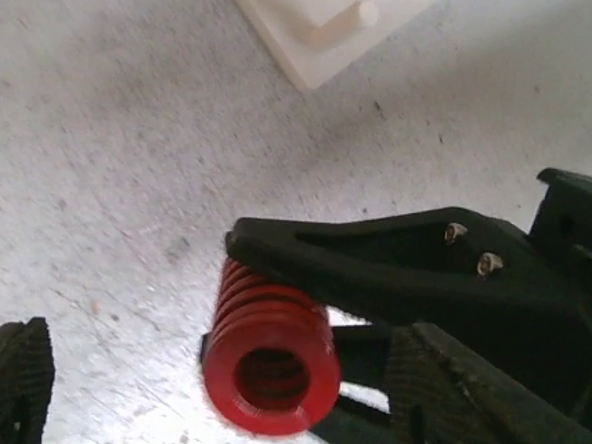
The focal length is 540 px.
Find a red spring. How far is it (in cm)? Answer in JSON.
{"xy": [273, 372], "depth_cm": 12.4}
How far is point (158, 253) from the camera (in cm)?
29.2
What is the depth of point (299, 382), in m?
0.121
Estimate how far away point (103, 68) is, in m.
0.289
